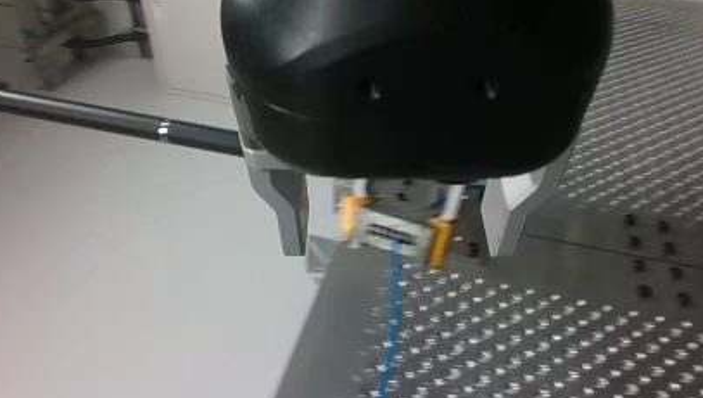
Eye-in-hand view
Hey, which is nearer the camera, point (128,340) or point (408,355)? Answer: Point (408,355).
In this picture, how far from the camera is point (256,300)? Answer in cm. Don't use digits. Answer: One hundred twenty-five centimetres.
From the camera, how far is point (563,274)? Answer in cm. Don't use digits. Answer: Forty-four centimetres.
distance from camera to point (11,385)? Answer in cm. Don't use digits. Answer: One hundred six centimetres.
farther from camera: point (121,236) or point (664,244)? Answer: Point (121,236).
